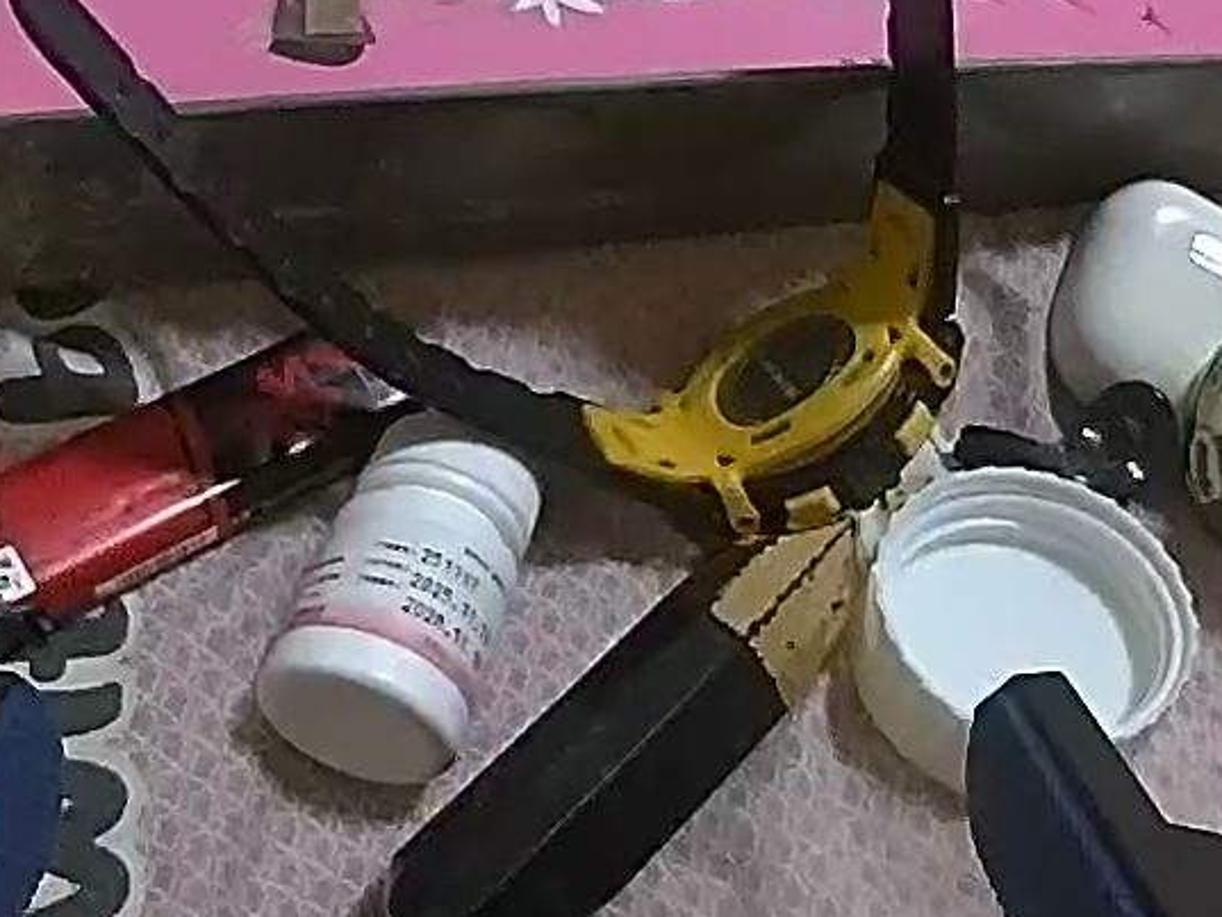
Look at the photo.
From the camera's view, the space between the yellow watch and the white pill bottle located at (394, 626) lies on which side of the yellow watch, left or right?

Left

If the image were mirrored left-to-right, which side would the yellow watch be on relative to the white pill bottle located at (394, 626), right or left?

Left

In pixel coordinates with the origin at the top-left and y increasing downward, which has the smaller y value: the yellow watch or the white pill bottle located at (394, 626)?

The yellow watch

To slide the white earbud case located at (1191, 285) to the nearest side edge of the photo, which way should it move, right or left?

Right

